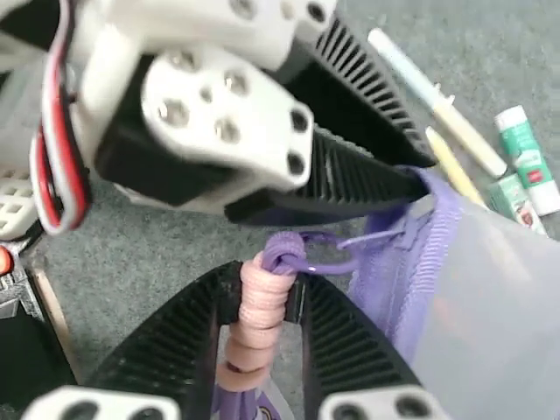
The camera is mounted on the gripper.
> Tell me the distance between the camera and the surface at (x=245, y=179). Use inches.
The depth is 3.4 in.
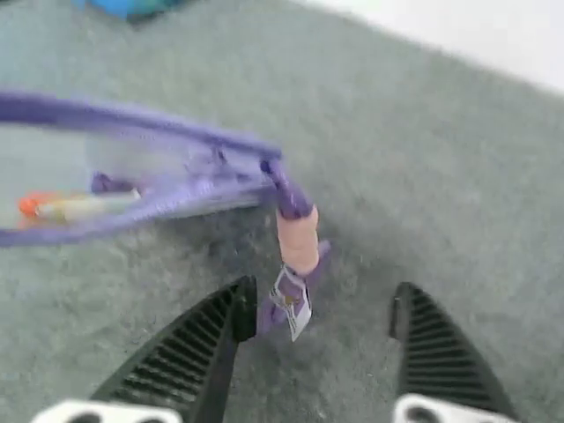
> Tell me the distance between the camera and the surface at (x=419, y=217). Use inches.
The depth is 11.6 in.
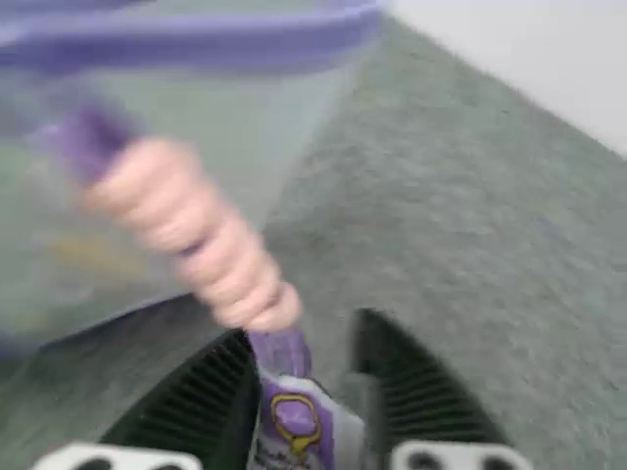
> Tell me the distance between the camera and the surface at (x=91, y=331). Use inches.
The depth is 9.6 in.
